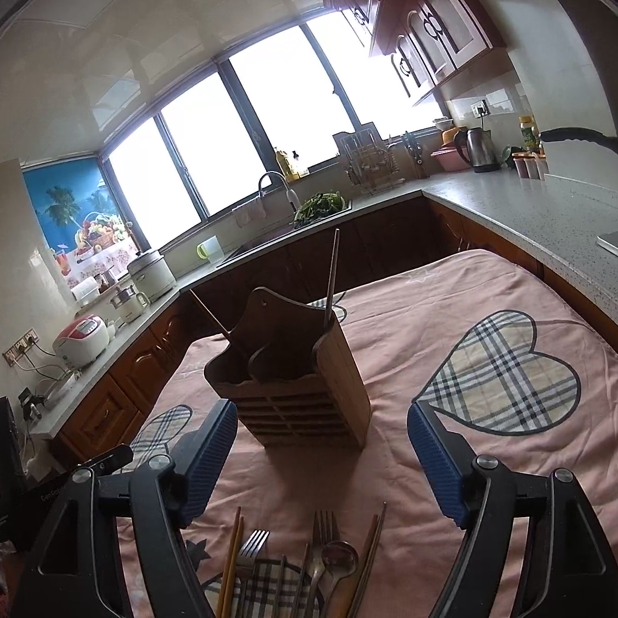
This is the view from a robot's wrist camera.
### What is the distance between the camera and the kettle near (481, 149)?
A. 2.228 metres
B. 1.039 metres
B. 1.039 metres

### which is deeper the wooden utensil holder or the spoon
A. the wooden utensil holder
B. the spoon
A. the wooden utensil holder

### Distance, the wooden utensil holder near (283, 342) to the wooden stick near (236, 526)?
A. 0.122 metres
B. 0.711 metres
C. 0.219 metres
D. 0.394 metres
C. 0.219 metres

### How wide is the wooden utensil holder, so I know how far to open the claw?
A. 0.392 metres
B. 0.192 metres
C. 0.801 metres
B. 0.192 metres

